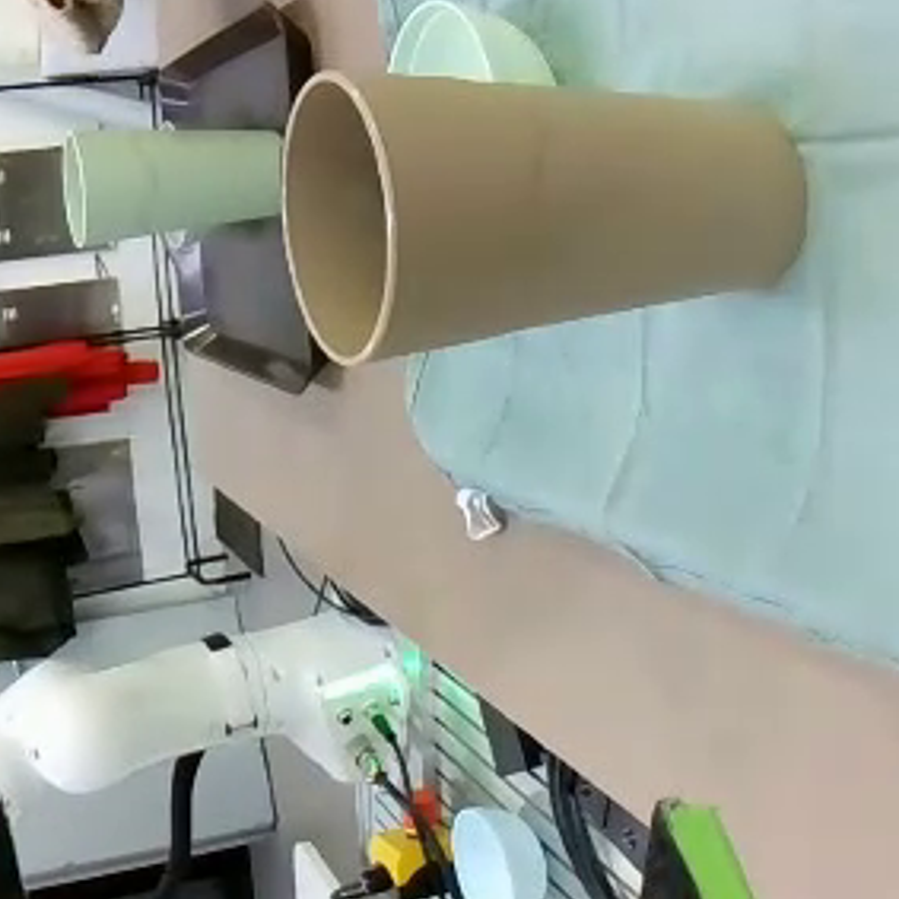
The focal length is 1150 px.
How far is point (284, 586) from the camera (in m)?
4.130
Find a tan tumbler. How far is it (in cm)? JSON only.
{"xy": [462, 211], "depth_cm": 29.8}
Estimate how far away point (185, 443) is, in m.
4.670
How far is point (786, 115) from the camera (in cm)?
34.8
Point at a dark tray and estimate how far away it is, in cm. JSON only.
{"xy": [243, 81], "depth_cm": 88.9}
